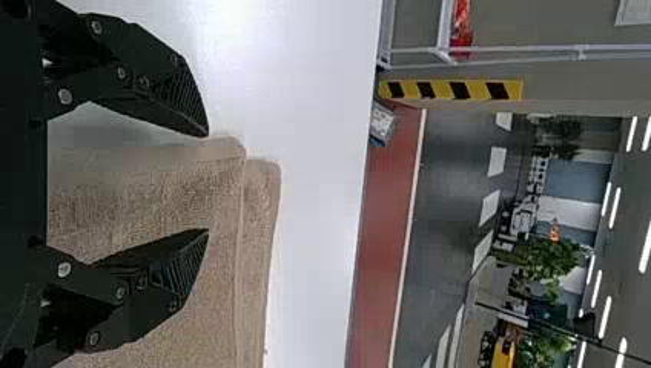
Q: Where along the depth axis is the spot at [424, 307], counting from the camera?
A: 3.89 m
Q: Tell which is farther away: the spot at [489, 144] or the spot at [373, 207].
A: the spot at [489, 144]
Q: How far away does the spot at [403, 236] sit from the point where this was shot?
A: 2.96 m
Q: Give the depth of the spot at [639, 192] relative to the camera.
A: 7.86 m
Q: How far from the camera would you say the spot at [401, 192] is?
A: 2.75 m
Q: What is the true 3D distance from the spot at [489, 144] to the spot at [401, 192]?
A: 3.64 m
